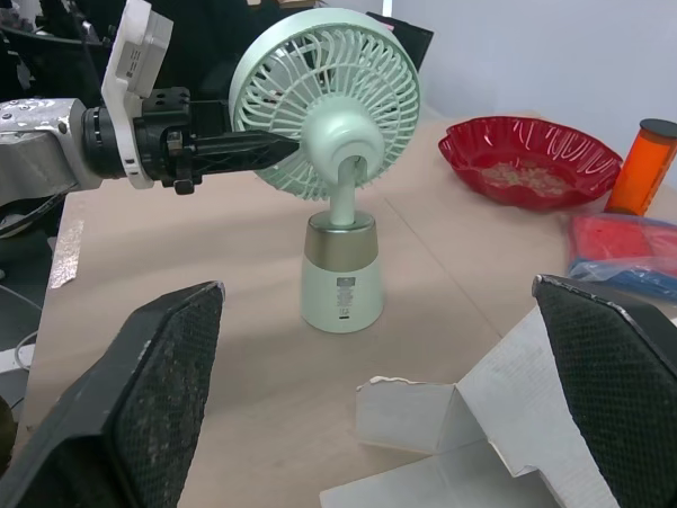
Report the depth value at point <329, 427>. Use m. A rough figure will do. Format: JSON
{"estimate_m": 0.32}
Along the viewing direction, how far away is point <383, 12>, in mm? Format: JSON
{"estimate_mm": 1353}
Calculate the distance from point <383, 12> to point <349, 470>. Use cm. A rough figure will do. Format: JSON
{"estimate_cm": 139}
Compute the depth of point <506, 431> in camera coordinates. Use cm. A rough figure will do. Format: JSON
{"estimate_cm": 22}
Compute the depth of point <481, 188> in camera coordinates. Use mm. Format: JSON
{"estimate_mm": 550}
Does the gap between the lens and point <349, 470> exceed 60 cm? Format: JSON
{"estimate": false}
